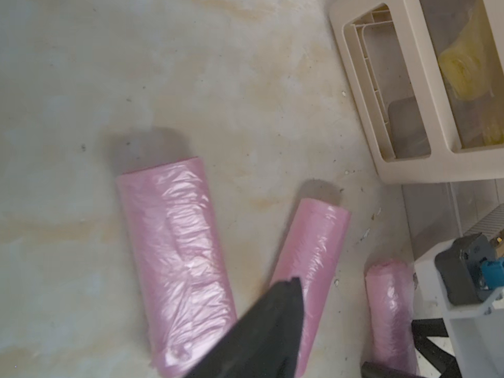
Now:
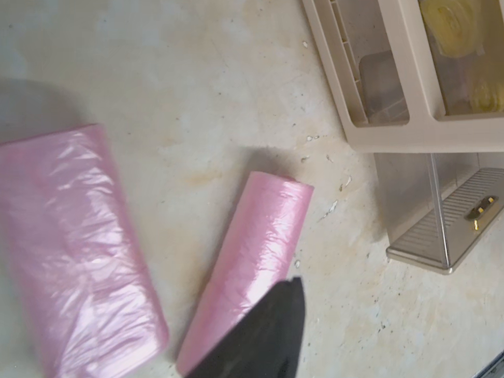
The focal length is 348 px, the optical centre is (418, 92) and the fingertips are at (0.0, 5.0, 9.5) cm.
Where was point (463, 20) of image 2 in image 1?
[473, 70]
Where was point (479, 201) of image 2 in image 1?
[498, 232]
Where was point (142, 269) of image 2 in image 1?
[223, 271]
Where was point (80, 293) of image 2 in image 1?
[183, 285]
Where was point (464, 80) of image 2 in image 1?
[480, 120]
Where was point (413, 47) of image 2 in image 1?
[433, 93]
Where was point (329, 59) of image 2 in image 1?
[363, 105]
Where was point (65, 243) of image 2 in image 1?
[176, 244]
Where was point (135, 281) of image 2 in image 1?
[219, 280]
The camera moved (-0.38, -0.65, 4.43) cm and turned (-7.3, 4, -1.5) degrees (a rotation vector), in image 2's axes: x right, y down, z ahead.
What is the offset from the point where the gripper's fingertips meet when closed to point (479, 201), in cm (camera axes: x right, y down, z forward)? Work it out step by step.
Match in image 1: (498, 232)
Lens distortion: small, but non-square pixels can throw off triangulation
Depth ≈ 34.9 cm
Right of the camera ≈ 6.1 cm
Down from the camera ≈ 10.2 cm
Offset = (right, down, depth) − fingertips = (6.1, 10.2, 34.9) − (0.0, 5.0, 9.5) = (6.1, 5.2, 25.4) cm
Would the fingertips close on that exact spot? no
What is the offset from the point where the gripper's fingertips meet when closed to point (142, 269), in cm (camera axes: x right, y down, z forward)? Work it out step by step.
Match in image 1: (223, 271)
Lens distortion: small
Corrected for the turn = (223, 271) rotated by (7.3, -4, 1.5) degrees = (198, 219)
Shift in x = 198 − 142 = 56 px
Pixels from centre = 198 − 418 = -220 px
Depth = (focal length × move right − pixels from centre × move ahead) / shift = (348 × (-0.38) − (-220) × 4.43) / 56 = (-132.24 − (-974.6)) / 56 = 842.36 / 56 = 15.0 cm
Right of the camera ≈ -11.9 cm
Down from the camera ≈ 7.2 cm
Offset = (right, down, depth) − fingertips = (-11.9, 7.2, 15.0) − (0.0, 5.0, 9.5) = (-11.9, 2.2, 5.5) cm
Would the fingertips close on that exact spot? no
